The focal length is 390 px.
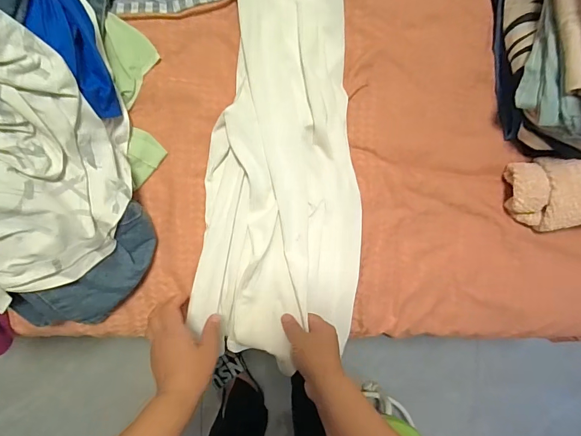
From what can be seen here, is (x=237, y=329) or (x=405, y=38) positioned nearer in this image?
(x=237, y=329)

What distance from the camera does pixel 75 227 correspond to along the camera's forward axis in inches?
16.43

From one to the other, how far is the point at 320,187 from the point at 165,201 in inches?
8.58

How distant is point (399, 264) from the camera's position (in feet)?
1.912

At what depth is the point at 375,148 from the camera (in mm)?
600

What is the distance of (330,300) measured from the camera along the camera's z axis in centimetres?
56.8

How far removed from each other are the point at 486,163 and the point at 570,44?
179 mm

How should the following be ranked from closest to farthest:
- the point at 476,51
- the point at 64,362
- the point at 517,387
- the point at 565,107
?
the point at 565,107 → the point at 476,51 → the point at 64,362 → the point at 517,387

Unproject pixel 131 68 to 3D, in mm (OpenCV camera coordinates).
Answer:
(-216, -200, 529)

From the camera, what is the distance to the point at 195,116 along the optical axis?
21.09 inches

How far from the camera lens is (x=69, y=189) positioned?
41.7 centimetres

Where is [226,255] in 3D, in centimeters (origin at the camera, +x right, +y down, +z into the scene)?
(-9.0, 5.5, 53.5)

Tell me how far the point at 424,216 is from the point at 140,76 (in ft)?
1.482

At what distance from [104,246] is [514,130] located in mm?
598

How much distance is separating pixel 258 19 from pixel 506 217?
45.8 cm

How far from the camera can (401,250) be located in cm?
58.4

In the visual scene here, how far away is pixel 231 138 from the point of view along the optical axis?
521mm

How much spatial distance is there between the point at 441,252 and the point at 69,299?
0.525m

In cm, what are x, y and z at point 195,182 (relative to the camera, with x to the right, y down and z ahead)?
(-13.4, -4.7, 53.9)

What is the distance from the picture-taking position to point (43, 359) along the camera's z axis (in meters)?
1.036

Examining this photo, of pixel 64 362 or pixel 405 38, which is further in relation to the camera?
pixel 64 362

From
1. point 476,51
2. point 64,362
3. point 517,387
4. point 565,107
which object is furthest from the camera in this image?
point 517,387

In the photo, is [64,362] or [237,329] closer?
[237,329]
